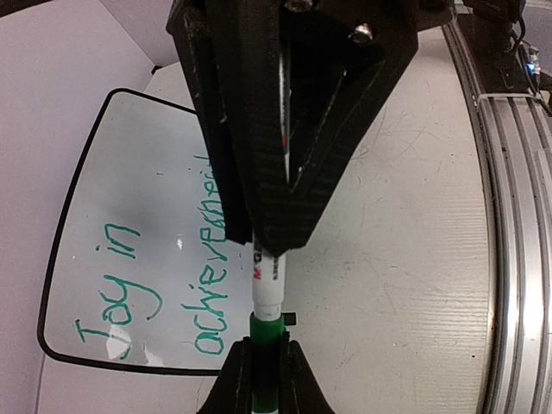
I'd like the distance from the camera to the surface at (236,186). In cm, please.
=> 8.2
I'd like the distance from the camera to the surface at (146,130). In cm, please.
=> 30.1
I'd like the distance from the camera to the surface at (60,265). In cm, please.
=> 19.5
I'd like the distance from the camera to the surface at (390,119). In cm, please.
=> 35.9
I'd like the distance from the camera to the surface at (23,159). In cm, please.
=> 45.9
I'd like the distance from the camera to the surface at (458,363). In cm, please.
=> 20.7
